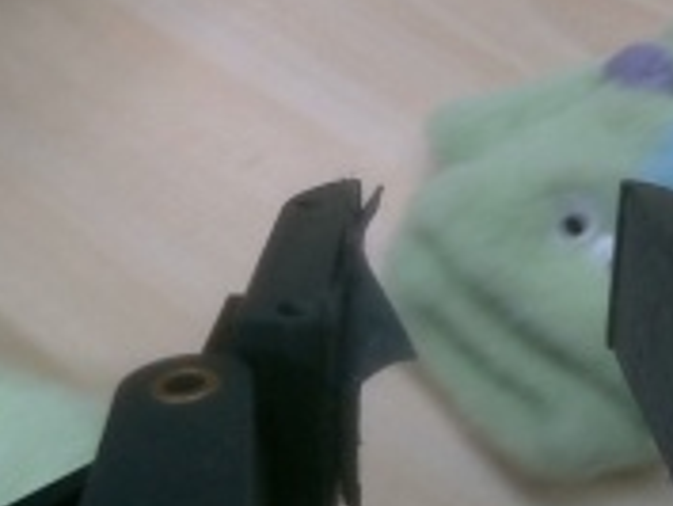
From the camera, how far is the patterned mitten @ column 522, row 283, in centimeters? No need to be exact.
15 centimeters
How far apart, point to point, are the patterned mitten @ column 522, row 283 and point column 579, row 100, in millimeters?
48 millimeters
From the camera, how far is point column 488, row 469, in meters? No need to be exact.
0.16 meters
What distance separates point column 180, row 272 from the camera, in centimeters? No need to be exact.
19 centimeters
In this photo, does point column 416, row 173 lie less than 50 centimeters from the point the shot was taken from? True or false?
True
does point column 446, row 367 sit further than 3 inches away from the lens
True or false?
True
